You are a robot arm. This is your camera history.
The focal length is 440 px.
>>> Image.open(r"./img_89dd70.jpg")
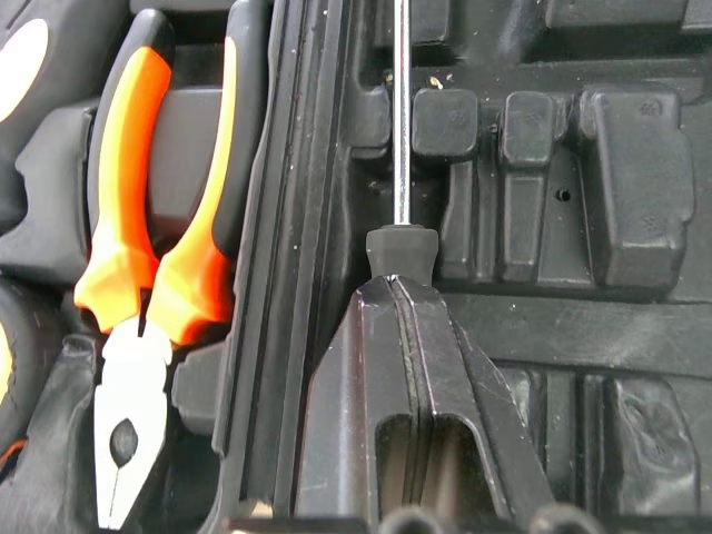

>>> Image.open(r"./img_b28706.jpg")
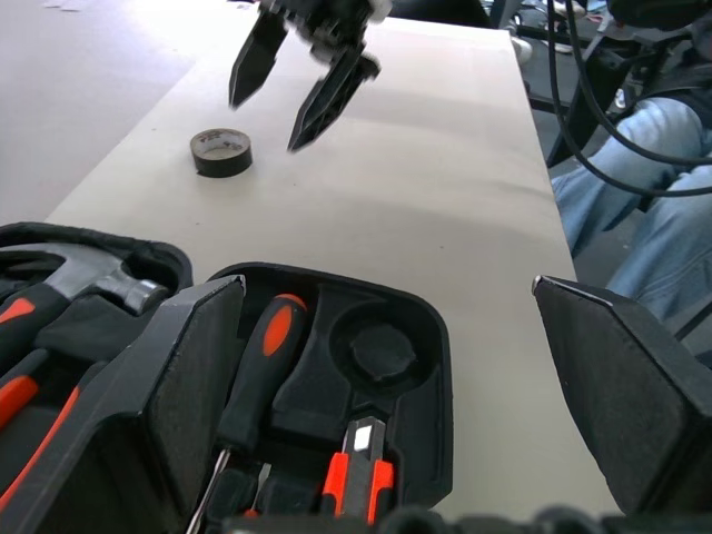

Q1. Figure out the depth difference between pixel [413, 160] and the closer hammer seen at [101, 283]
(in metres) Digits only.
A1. 0.149

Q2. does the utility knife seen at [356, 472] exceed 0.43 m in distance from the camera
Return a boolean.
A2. false

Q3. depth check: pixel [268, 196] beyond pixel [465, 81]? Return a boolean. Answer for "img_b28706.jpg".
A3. false

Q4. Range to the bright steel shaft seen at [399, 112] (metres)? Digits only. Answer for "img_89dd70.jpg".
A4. 0.118

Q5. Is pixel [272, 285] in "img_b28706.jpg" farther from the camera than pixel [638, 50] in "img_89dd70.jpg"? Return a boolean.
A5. true

